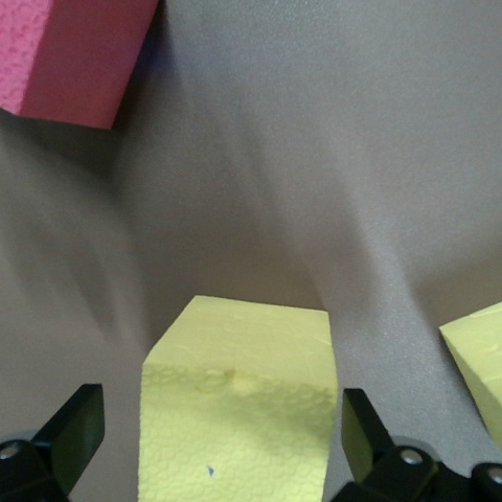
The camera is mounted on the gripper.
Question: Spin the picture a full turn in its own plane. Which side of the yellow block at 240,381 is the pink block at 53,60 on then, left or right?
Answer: left

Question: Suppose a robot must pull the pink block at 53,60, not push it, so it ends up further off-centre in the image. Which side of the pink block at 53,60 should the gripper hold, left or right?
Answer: left

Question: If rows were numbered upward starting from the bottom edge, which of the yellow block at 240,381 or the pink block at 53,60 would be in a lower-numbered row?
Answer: the yellow block

